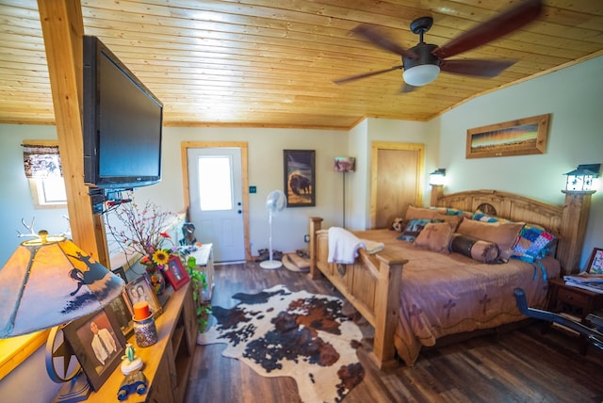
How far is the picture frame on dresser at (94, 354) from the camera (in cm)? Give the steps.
Endpoints: (68, 323), (100, 388)
True size ≈ 29.1 cm
Apparent size = √((100 − 68)² + (388 − 323)²) = 72 px
Focal length ≈ 230 px
Distance = focal length × true size / apparent size = 230 × 29.1 / 72 = 93.0 cm
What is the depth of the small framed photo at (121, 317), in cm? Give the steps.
Endpoints: (116, 297), (132, 333)
True size ≈ 20.6 cm
Apparent size = √((132 − 116)² + (333 − 297)²) = 39 px
Distance = focal length × true size / apparent size = 230 × 20.6 / 39 = 121.5 cm
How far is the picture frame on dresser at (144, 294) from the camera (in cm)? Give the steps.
Endpoints: (136, 278), (156, 317)
True size ≈ 25.4 cm
Apparent size = √((156 − 136)² + (317 − 278)²) = 44 px
Distance = focal length × true size / apparent size = 230 × 25.4 / 44 = 132.8 cm
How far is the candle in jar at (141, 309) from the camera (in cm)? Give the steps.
Endpoints: (142, 301), (142, 320)
True size ≈ 9.3 cm
Apparent size = 320 − 301 = 19 px
Distance = focal length × true size / apparent size = 230 × 9.3 / 19 = 112.6 cm
